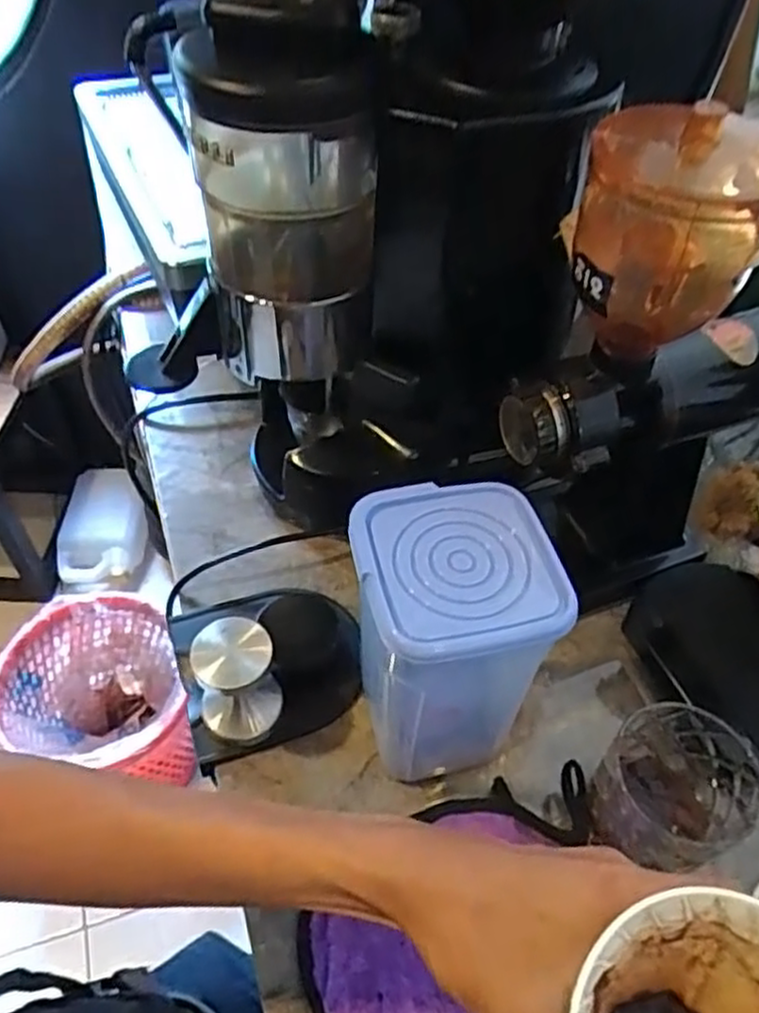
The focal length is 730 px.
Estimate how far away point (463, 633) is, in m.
0.399
